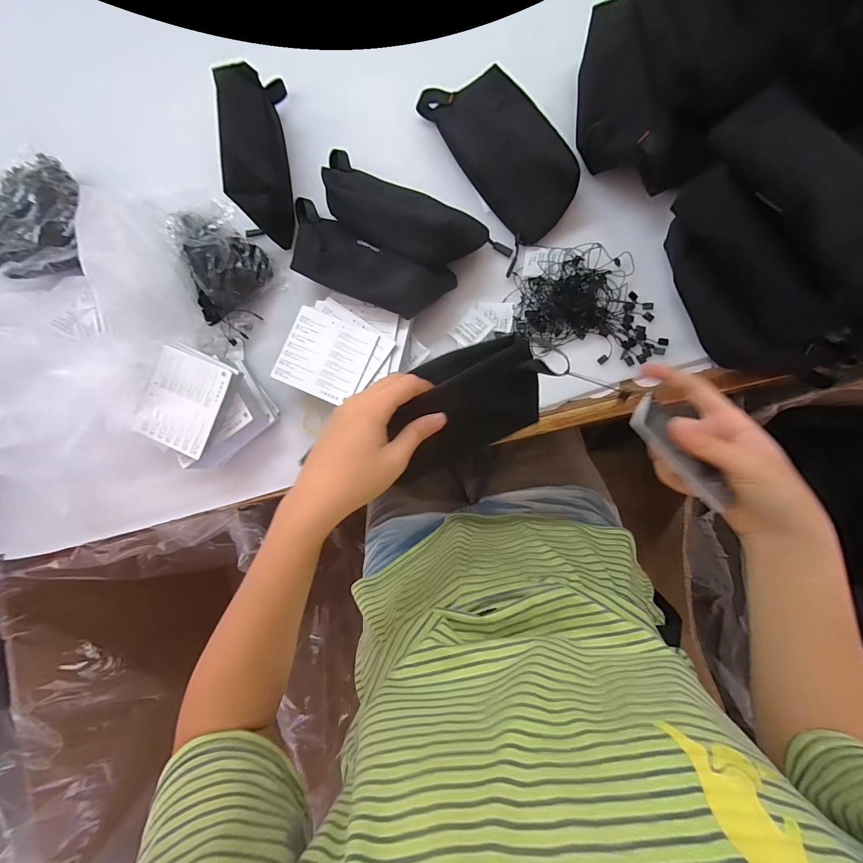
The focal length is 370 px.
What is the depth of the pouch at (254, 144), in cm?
43.4
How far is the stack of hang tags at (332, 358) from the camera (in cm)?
42.1
